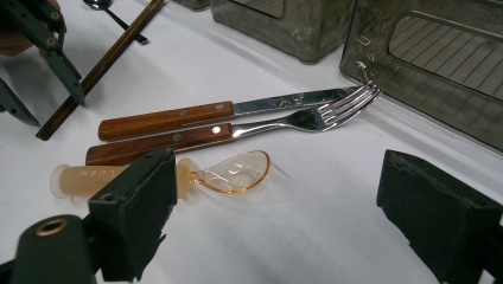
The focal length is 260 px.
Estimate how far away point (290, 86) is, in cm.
21.2
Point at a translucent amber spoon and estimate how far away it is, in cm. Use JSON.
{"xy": [240, 173], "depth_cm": 16.0}
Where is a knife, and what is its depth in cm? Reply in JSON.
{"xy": [148, 123], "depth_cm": 18.2}
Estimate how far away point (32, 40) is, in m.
0.191
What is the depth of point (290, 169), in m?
0.161
